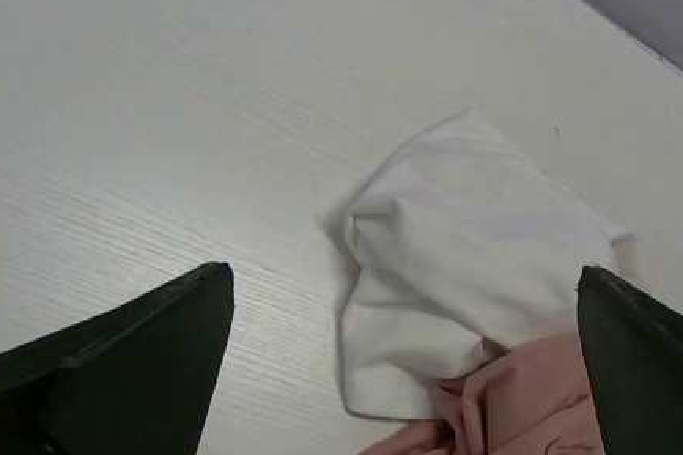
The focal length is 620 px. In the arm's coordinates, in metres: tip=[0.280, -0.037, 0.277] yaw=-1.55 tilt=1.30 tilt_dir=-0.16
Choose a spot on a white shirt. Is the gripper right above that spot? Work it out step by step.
White shirt: at (460, 243)
Going straight down, the gripper lands at: (176, 374)
Error right in the picture ≈ 0.143 m
Error up in the picture ≈ 0.082 m
Picture right, in the arm's axes = (cos(yaw), sin(yaw)) = (cos(-1.55), sin(-1.55)) = (0.021, -1.000)
Picture up, in the arm's axes = (-sin(yaw), cos(yaw)) = (1.000, 0.021)
Move = error right * picture right + error up * picture up = 0.143 * (0.021, -1.000) + 0.082 * (1.000, 0.021) = (0.085, -0.141) m
Target = tip + move = (0.280, -0.037) + (0.085, -0.141) = (0.365, -0.178) m
Distance to move = sqrt(0.085^2 + (-0.141)^2) = 0.165 m
Lined up (within 0.02 m)? 0.165 >= 0.02, so no
